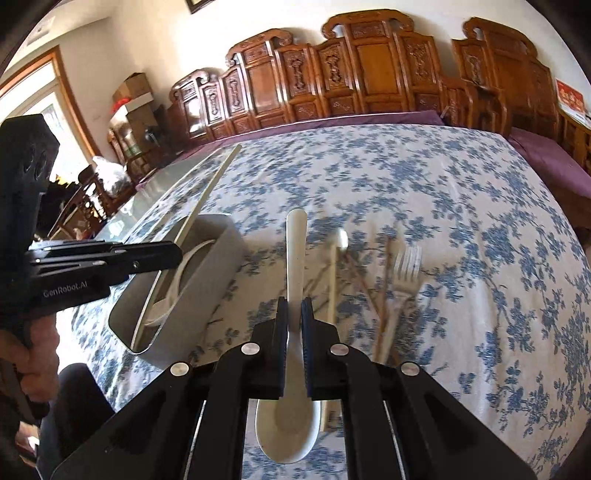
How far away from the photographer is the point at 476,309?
0.158 metres

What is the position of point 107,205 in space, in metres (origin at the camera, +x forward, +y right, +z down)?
(1.232, -1.375, -0.320)

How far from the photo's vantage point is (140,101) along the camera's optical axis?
1.346 meters

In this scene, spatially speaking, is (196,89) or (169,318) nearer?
(169,318)

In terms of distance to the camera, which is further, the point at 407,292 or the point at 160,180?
the point at 160,180

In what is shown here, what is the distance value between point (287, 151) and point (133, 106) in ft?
6.117

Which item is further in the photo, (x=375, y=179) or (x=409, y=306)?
(x=375, y=179)

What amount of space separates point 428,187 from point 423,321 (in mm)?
224

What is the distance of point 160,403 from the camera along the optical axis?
0.050 meters

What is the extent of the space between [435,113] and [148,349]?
1304mm

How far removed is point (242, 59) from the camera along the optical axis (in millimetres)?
1089

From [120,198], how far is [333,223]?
190.6 cm

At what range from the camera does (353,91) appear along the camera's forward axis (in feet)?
3.246

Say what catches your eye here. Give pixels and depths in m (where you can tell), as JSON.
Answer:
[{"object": "white ceramic spoon", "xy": [292, 369]}, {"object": "blue-flowered tablecloth", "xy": [443, 185], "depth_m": 0.293}, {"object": "tray", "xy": [218, 281], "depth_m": 0.256}, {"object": "metal spoon", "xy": [344, 238], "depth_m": 0.272}, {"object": "pale chopstick", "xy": [333, 281], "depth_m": 0.232}, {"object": "pale fork", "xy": [406, 273], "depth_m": 0.213}]

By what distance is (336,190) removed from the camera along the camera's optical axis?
35.3 cm

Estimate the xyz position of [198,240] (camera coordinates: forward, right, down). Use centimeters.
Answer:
(34.4, -15.3, -1.5)

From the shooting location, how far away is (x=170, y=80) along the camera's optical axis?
4.470 ft

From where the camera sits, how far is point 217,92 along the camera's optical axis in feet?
4.292
